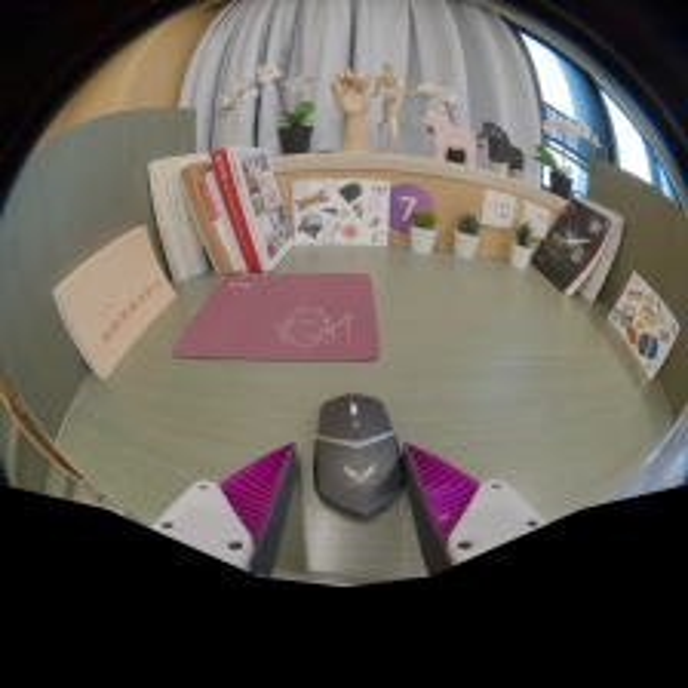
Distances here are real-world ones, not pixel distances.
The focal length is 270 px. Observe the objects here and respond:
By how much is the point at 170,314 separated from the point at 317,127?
0.722m

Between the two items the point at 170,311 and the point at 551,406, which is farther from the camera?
the point at 170,311

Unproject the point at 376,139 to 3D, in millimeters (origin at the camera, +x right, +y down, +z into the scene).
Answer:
(106, -678, 700)

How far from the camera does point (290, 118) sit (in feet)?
1.482

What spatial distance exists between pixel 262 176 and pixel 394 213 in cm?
29.6

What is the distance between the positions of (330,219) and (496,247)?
412 mm

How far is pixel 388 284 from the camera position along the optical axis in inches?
16.77

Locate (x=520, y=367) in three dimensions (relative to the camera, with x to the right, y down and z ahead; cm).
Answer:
(21.4, 2.9, 27.4)

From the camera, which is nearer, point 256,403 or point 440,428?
point 440,428

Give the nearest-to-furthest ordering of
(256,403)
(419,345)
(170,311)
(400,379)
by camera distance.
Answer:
(256,403), (400,379), (419,345), (170,311)

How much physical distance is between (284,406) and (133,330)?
0.289 metres

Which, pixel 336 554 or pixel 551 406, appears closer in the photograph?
pixel 336 554

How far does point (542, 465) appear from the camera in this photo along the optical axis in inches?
6.83

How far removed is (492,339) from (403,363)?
13.7 centimetres

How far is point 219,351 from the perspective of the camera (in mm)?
299

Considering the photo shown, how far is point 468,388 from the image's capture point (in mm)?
253

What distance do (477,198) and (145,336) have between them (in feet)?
2.325

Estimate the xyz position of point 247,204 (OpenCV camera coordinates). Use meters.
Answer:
(-0.164, -0.234, 0.388)

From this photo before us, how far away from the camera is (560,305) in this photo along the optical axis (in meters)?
0.399

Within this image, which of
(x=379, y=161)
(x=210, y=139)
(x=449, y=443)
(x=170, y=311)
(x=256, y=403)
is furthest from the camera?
(x=210, y=139)

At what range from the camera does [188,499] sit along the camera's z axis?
0.082m

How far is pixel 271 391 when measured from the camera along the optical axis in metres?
0.255

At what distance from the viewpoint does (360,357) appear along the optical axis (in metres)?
0.290
